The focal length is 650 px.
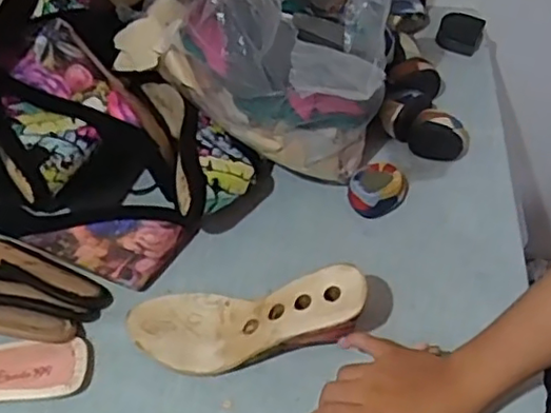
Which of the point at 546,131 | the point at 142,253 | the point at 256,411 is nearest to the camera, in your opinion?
the point at 256,411

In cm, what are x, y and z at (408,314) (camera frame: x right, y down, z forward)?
(13.5, 11.0, 64.7)

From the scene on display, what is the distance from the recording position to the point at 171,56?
0.678 meters

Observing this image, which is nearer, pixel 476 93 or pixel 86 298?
pixel 86 298

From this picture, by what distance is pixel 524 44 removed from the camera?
0.910 meters

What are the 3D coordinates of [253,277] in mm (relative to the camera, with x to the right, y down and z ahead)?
(-21, 75, 700)

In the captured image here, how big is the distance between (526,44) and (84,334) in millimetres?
702

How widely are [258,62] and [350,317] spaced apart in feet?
0.792

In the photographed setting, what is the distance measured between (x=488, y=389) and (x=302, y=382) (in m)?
0.205

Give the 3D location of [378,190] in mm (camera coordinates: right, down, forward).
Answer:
(112, -18, 692)

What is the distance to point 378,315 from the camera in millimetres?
651

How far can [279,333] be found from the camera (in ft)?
1.950

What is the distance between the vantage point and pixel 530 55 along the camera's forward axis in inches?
36.58

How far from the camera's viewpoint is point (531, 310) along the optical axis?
46.7 cm

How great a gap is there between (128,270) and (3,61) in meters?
0.227

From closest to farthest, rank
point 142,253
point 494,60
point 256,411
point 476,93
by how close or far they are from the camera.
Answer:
point 256,411
point 142,253
point 476,93
point 494,60

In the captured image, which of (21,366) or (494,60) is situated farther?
(494,60)

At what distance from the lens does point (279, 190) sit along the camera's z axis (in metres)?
0.746

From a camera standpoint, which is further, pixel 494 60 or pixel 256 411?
pixel 494 60

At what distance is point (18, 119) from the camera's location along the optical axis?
2.208 ft

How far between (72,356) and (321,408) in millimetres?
260

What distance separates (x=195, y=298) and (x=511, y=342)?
0.322 metres

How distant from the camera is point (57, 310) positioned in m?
0.667
